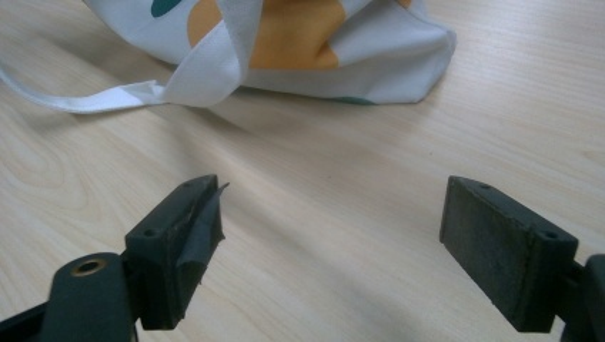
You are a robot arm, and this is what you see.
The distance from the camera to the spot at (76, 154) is 21.6 centimetres.
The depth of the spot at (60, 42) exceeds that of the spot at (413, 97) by 12.5 centimetres.
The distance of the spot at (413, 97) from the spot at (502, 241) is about 15.1 centimetres.
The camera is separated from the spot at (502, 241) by 7.3 centimetres.
